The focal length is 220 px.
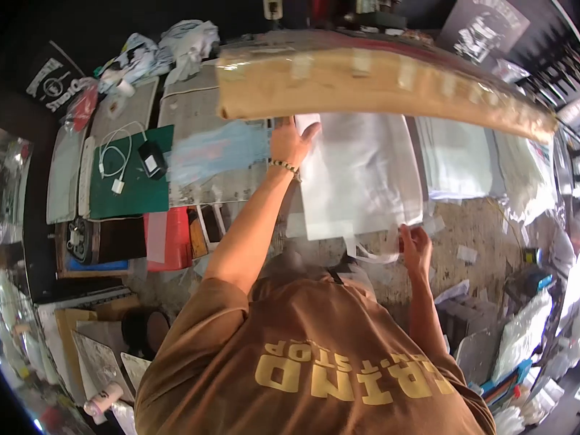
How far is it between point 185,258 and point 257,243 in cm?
60.4

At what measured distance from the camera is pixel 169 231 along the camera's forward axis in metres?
0.818

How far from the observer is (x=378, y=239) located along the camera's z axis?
50.5 cm

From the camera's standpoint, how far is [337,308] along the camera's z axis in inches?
14.36

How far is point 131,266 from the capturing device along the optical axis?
129.2 cm

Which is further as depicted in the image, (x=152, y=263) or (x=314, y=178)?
(x=152, y=263)

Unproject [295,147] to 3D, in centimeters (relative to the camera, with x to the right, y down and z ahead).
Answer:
(1.0, -13.8, 42.6)

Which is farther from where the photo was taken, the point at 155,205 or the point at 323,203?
the point at 155,205

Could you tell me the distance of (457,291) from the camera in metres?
1.259

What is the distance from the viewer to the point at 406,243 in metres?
0.446

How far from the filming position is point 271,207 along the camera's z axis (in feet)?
1.338

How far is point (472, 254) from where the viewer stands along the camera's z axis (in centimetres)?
124.3

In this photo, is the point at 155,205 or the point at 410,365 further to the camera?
the point at 155,205

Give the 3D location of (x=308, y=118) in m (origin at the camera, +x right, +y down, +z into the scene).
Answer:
(0.041, -0.234, 0.491)

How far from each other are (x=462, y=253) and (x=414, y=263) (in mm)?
1321

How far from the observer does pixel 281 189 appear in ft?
1.381

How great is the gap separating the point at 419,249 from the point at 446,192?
1.130 ft

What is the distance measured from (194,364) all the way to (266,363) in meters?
0.077

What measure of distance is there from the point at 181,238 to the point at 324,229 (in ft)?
2.055

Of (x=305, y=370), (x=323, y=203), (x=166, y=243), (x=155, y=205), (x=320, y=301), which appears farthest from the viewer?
(x=166, y=243)

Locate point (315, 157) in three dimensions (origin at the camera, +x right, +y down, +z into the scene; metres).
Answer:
(0.057, -0.140, 0.506)

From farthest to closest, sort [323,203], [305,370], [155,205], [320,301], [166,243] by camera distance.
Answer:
[166,243] > [155,205] > [323,203] > [320,301] > [305,370]

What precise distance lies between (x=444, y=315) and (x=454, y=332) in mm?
165
